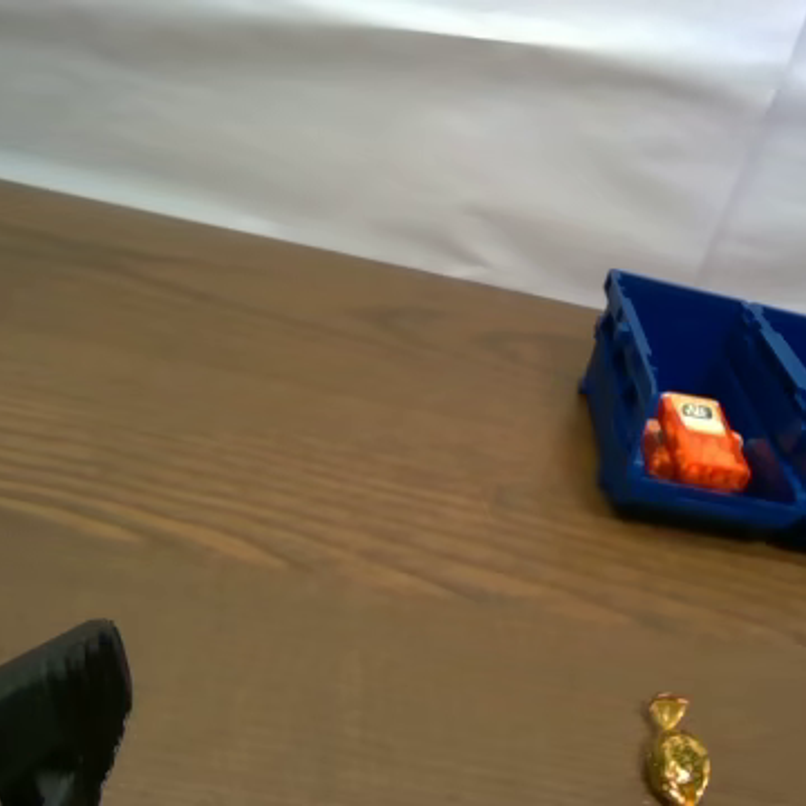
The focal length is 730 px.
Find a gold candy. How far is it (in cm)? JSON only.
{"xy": [681, 769], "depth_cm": 26.6}
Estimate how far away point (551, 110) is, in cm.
56.7
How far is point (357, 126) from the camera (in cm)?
58.2
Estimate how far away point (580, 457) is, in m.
0.438
